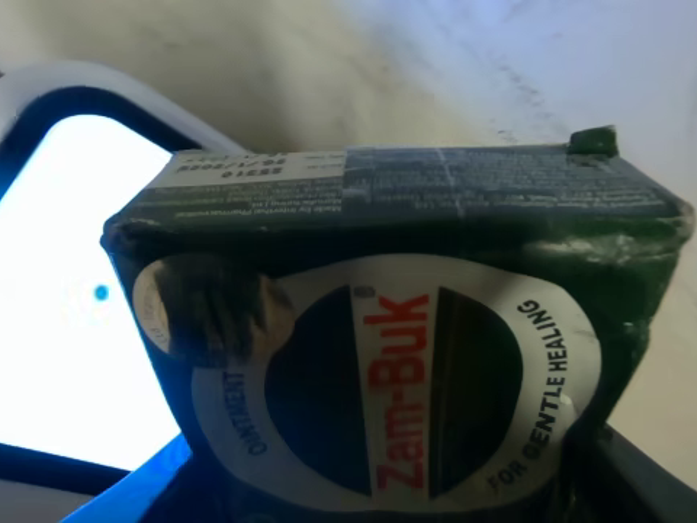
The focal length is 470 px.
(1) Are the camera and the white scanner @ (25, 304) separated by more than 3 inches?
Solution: Yes
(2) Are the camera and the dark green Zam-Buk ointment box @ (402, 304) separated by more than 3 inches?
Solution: No
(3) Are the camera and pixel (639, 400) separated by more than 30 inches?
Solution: No
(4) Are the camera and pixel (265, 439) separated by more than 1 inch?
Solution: Yes
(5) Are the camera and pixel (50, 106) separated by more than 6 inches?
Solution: No
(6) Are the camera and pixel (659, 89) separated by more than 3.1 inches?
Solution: Yes
